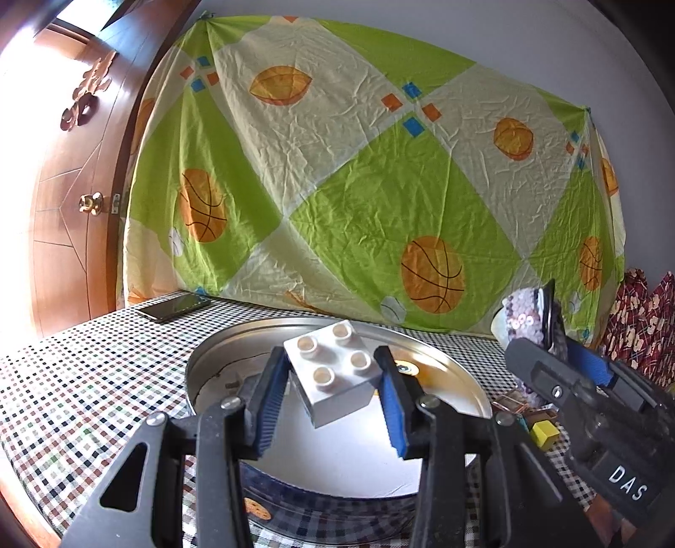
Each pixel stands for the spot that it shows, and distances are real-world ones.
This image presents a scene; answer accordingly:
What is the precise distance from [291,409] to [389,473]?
0.114m

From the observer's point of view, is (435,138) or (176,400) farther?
(435,138)

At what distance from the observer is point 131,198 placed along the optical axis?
46.2 cm

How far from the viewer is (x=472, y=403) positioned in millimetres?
201

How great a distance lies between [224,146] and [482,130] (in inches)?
23.23

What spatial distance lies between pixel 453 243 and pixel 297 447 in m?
0.474

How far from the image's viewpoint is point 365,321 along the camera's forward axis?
567 mm

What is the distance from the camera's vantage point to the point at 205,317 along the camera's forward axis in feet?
1.455

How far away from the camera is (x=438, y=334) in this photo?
54.7cm

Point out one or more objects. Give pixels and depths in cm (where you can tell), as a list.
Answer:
- bedsheet (359, 181): 47.5 cm
- checked tablecloth (85, 380)
- wooden door (72, 202)

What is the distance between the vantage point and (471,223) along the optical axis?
479 millimetres

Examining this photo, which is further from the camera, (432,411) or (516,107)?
(516,107)

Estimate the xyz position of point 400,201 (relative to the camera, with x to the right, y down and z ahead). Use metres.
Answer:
(0.139, -0.171, 0.477)

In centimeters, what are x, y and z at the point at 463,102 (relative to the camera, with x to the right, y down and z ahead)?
(31.1, -43.3, 42.3)

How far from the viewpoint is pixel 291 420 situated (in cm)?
21.8

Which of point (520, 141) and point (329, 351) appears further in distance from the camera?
point (520, 141)

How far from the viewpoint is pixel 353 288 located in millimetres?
542

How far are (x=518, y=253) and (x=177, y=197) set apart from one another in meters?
0.804
